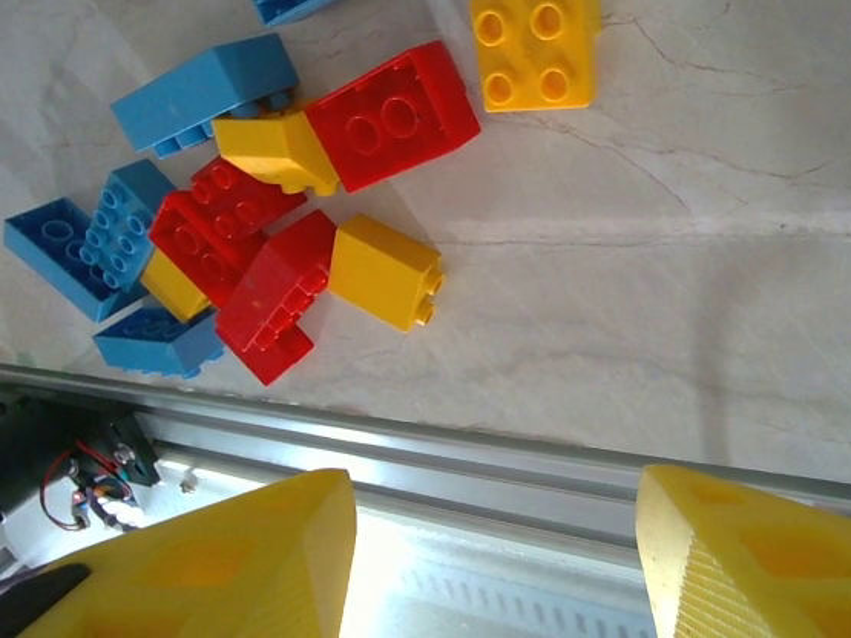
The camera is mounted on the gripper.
If every pixel's y is replaced by the image height minus y, which side of the red lego seen at 391,117 does the yellow lego seen at 534,43 land on, left or right?
right
If the red lego seen at 391,117 were moved to the other side of the yellow lego seen at 534,43, which way would it travel in the picture, left or right?
right
